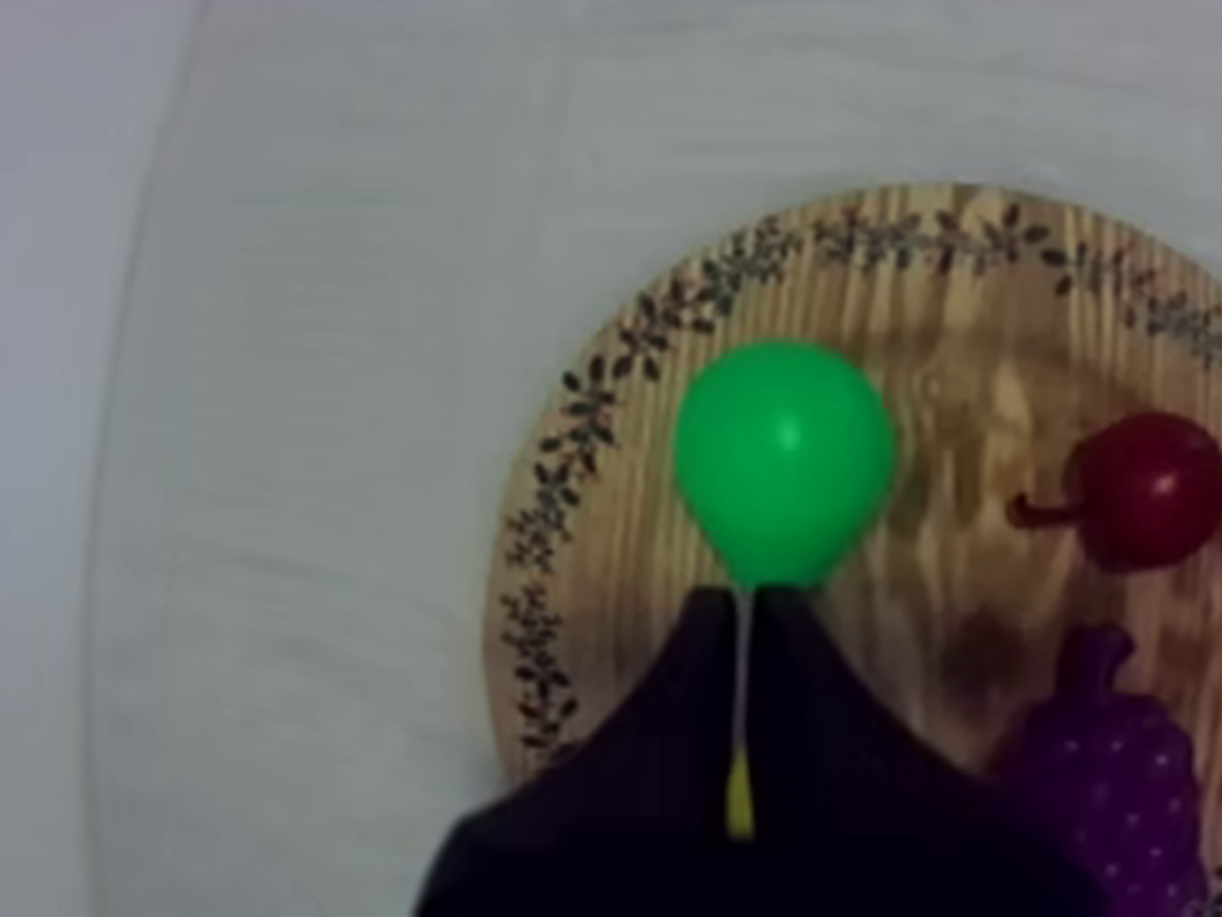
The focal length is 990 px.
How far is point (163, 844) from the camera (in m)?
0.393
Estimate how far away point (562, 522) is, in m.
0.356
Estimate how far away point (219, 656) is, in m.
0.392
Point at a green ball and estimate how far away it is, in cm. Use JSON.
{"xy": [786, 440], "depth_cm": 29.1}
